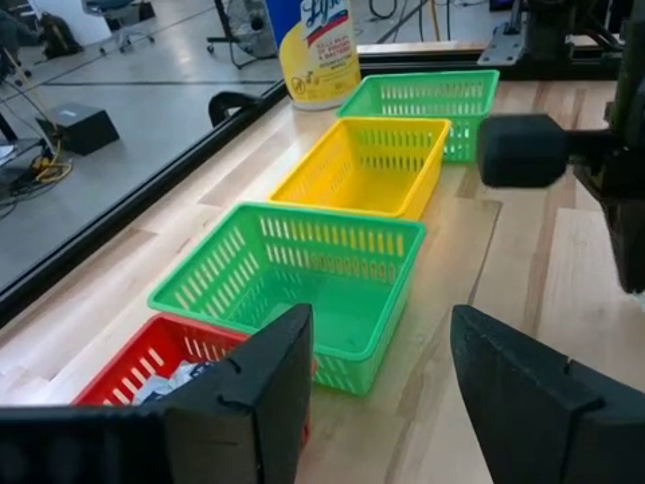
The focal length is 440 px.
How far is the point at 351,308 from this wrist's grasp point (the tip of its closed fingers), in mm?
206

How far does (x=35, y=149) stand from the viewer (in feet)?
9.645

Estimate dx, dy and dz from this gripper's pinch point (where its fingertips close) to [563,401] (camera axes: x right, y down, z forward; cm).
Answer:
(1.9, 0.3, -4.9)

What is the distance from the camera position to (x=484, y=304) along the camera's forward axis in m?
0.291

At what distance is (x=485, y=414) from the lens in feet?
0.272

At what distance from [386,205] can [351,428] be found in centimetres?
21.7

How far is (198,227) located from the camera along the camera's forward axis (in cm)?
43.8

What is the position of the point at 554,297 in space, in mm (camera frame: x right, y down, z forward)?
(155, 37, 282)

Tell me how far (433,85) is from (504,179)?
1.035 ft

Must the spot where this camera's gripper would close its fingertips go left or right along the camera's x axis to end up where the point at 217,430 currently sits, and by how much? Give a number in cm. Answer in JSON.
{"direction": "left", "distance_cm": 2.7}

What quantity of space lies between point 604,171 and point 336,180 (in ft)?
0.823

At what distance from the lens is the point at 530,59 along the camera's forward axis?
21.48 inches

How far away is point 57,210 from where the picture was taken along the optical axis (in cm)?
242.5

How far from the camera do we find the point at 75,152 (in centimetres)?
300.2

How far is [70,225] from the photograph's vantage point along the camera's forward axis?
7.456ft

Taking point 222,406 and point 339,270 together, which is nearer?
point 222,406

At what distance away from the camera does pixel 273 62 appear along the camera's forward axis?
3678 mm

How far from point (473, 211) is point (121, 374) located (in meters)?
0.289

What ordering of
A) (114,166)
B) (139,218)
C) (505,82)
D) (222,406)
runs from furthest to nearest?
1. (114,166)
2. (505,82)
3. (139,218)
4. (222,406)

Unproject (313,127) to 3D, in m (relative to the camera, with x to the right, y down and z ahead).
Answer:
(-0.011, -0.150, 0.572)

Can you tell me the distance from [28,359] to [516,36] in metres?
0.684

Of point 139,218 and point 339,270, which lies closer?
point 339,270

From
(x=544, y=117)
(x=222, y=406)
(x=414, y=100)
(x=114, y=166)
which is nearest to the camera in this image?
(x=222, y=406)

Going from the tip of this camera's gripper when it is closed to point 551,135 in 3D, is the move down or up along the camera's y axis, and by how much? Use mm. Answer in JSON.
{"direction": "up", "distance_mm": 71}

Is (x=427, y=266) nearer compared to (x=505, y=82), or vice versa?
(x=427, y=266)

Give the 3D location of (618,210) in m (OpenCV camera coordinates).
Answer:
(0.154, -0.016, 0.218)

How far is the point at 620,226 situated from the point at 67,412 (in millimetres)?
261
